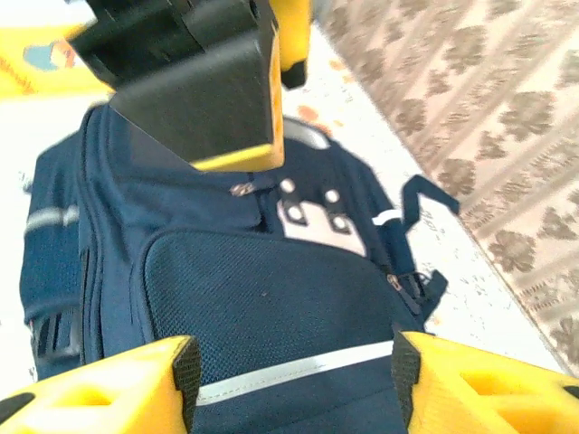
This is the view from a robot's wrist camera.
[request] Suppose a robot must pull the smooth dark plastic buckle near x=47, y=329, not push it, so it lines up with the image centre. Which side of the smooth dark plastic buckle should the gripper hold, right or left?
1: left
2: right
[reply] 2
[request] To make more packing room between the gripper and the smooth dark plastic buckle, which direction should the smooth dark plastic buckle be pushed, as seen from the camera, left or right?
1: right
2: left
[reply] 2
